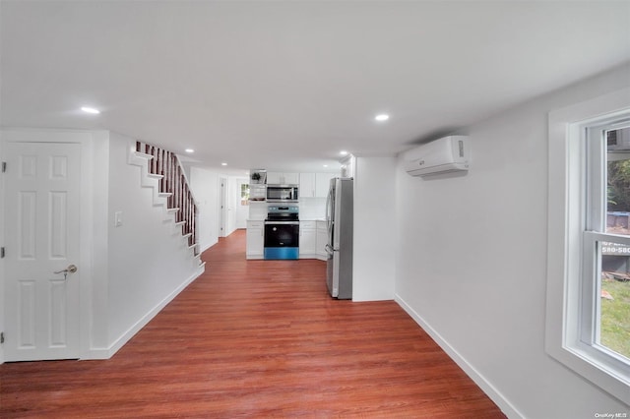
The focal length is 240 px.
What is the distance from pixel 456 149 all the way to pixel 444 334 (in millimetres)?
1818

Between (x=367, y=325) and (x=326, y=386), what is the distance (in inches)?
42.2

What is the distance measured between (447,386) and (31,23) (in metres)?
3.11

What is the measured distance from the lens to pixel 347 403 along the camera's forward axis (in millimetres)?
1713

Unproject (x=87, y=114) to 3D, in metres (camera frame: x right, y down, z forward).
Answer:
(-1.71, -0.71, 1.77)

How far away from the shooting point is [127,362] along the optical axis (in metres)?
2.12

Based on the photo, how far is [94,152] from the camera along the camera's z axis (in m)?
2.15

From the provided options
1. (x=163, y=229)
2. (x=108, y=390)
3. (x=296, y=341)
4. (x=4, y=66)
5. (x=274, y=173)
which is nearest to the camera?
(x=4, y=66)

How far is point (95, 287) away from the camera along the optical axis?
219 cm

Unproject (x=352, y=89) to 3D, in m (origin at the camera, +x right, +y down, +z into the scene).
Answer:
(0.21, -0.68, 1.32)

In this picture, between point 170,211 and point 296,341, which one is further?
point 170,211

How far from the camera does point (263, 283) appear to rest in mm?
4117

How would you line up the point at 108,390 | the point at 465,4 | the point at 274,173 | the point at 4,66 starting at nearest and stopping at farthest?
the point at 465,4 < the point at 4,66 < the point at 108,390 < the point at 274,173

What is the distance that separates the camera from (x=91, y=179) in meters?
2.15

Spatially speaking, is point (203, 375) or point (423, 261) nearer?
point (203, 375)

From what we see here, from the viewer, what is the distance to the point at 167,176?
3287 millimetres

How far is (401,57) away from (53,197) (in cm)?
298

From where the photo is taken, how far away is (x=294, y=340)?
97.4 inches

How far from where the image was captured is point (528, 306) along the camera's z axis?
154 cm

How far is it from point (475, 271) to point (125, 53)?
2.64 meters

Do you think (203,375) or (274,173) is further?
(274,173)

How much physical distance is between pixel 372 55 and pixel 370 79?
20 centimetres

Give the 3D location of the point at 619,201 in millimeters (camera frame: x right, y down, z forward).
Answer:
(1552, -43, 1202)
